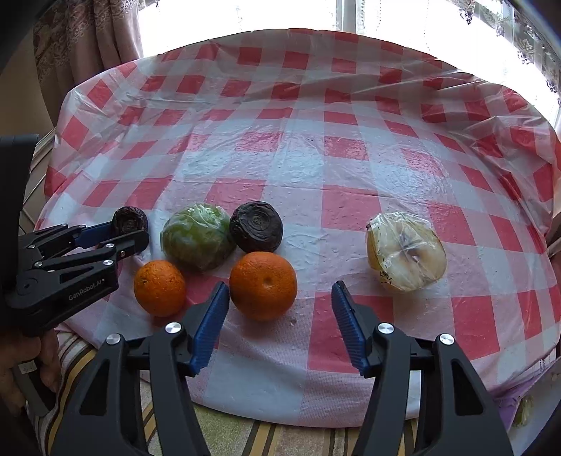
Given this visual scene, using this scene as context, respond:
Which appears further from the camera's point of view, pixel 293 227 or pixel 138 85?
pixel 138 85

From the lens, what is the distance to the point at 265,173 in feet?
0.739

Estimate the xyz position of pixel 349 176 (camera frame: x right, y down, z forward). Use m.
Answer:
(0.071, -0.060, 0.218)

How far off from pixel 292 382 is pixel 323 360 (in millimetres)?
24

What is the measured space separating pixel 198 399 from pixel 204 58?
0.621 m

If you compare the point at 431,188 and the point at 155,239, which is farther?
the point at 431,188

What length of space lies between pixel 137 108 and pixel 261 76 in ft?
0.985

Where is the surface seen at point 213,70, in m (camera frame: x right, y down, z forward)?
(-0.165, -0.388, 0.389)

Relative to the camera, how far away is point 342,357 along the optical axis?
0.372 feet

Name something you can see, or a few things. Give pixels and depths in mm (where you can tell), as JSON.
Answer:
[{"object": "wrapped green fruit", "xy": [197, 235], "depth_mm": 141}, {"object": "striped cushion", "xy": [274, 438]}, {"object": "wrapped yellow cut fruit", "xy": [406, 251], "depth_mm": 125}]

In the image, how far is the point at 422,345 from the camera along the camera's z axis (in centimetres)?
6.6

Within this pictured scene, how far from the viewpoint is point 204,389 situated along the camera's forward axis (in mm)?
102

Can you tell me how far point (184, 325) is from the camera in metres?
0.075

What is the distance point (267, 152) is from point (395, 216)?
173mm

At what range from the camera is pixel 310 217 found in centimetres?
18.4

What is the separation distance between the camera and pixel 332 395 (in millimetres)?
97

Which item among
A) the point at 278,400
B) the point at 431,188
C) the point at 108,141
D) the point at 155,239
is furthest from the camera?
the point at 108,141

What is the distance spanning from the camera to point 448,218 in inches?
7.02
